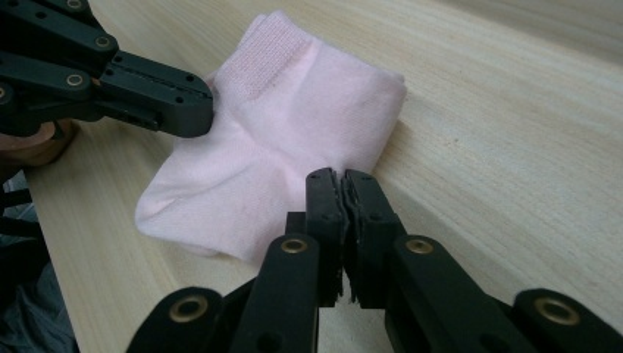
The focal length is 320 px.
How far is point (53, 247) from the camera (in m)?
0.162
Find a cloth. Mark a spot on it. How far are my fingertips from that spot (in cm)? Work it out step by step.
Where the fingertips would meet: at (336, 195), depth ≈ 11.2 cm
Cloth: at (307, 105), depth ≈ 9.6 cm
Ahead = object depth − fingertip depth = 9.6 − 11.2 = -1.6 cm
Right of the fingertips ≈ -1.0 cm
Down from the fingertips ≈ -2.8 cm
Straight-line distance = √(ahead² + right² + down²) = √((-1.6)² + (-1.0)² + (-2.8)²) = 3.4 cm
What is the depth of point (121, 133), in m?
0.178
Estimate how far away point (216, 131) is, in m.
0.130
